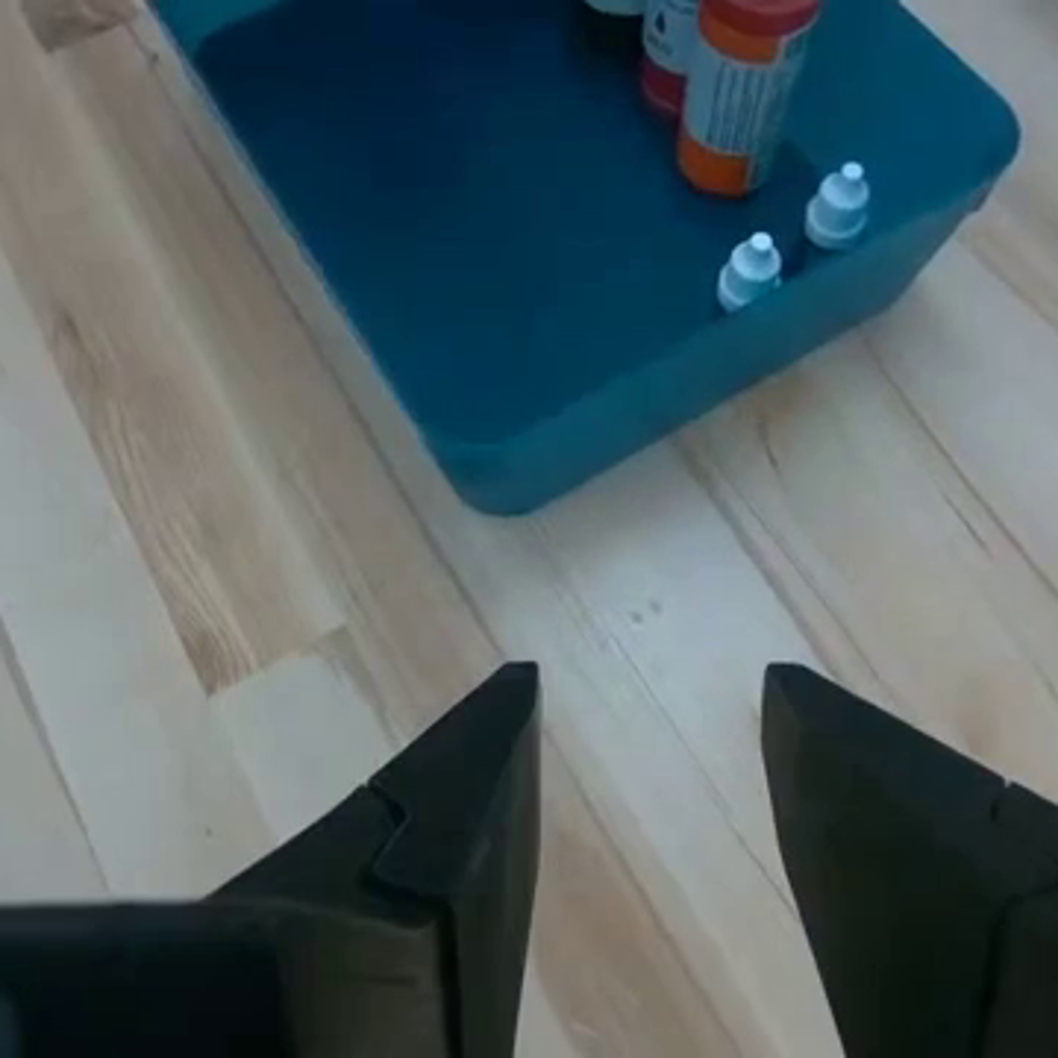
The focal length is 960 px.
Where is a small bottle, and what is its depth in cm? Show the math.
Pixel: (718, 133)
Edge pixels: (688, 81), (789, 102)
Span in pixels = sqrt((789 - 688)^2 + (102 - 81)^2) = 103 px
Real span: about 3.2 cm
Distance from the camera = focal length * real span / span in pixels = 960 * 3.2 / 103 = 29.8 cm
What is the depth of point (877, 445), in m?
0.298
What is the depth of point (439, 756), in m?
0.080
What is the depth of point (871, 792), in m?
0.077
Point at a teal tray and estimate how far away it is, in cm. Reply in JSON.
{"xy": [456, 145], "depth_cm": 34.3}
